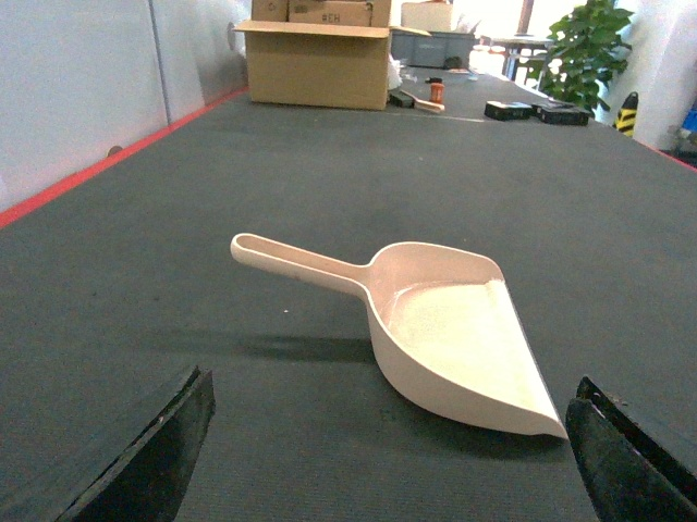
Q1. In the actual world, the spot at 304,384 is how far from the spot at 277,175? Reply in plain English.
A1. In the real scene, the spot at 304,384 and the spot at 277,175 are separated by 23.7 inches, point to point.

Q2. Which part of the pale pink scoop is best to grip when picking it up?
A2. Its long, narrow handle

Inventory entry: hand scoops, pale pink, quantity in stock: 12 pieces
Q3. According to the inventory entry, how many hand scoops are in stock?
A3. 12 pieces

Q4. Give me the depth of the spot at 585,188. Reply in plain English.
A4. The depth of the spot at 585,188 is 32.8 inches.

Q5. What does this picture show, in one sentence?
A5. It shows a pale pink scoop lying on a dark work surface in front of a robot gripper, with cardboard boxes and a green plant in the background.

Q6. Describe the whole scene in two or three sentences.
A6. A pale pink scoop rests on a dark grey surface with red edging, and dark gripper fingers poke in at the lower corners. Farther back are cardboard boxes, a few small dark items and a grey bin. A leafy green plant and a black-and-yellow striped object stand in the background at the right.

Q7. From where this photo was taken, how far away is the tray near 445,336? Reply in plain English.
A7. The estimated depth of the tray near 445,336 from the camera is 16.5 inches.

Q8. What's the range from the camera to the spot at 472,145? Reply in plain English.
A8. The spot at 472,145 sits 44.1 inches from the camera.

